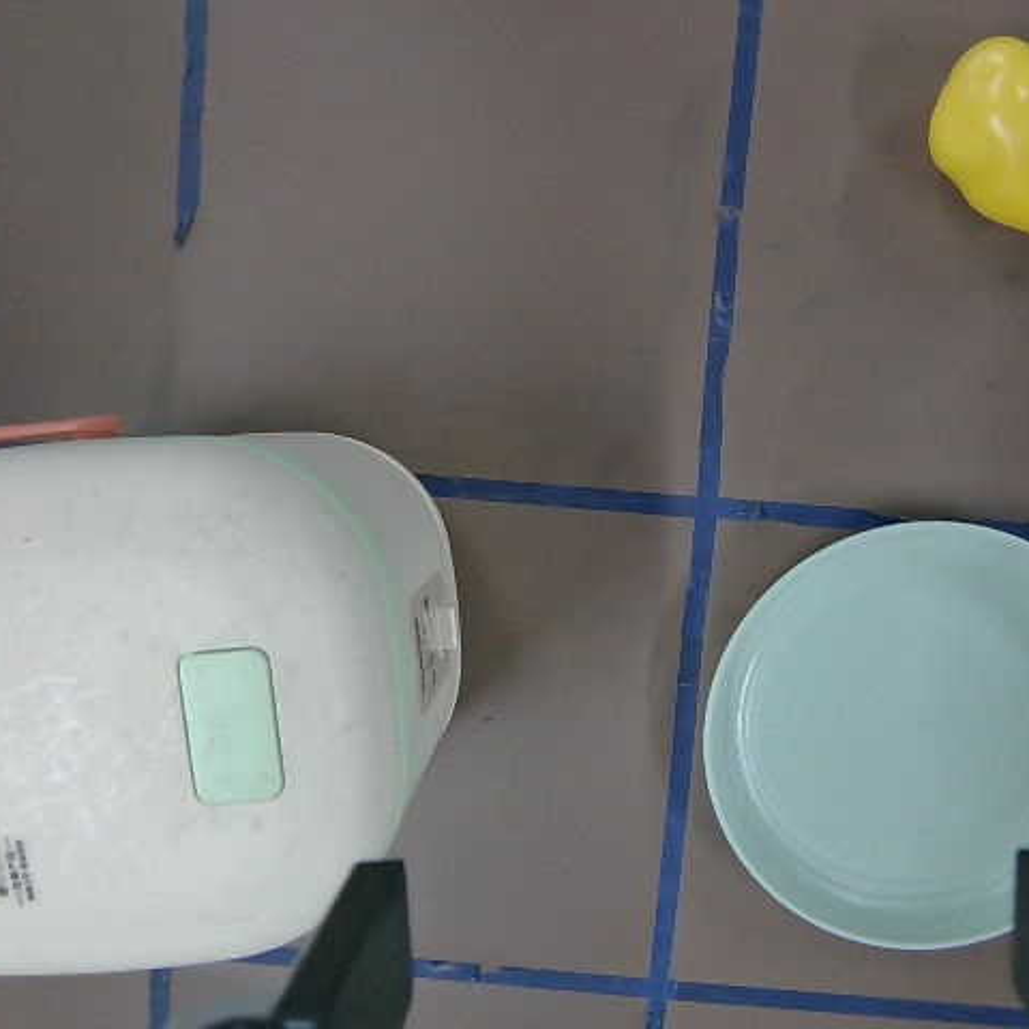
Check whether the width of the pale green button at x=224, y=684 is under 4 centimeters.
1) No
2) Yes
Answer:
2
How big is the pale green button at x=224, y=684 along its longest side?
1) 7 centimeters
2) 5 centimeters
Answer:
2
